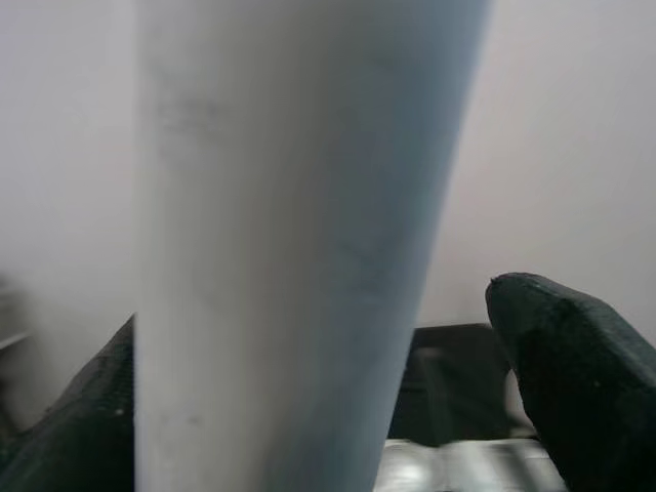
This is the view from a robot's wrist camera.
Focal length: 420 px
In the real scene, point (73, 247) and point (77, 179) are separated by 13.4cm, point to point.
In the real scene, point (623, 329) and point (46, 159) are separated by 94.4cm, point to point.
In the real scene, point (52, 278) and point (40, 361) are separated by 21.5cm, point to point.
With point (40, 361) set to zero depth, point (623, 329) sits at -84.0cm.
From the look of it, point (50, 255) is 82.2cm from the camera.
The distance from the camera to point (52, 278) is 83.6cm.
